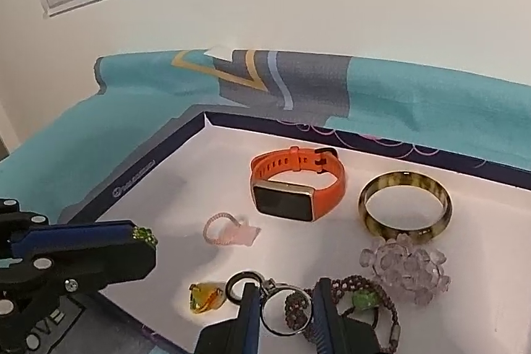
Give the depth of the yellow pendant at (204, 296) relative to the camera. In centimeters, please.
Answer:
20.3 cm.
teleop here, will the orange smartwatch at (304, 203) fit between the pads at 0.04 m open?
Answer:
No.
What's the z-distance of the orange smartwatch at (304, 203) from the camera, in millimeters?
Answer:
239 mm.
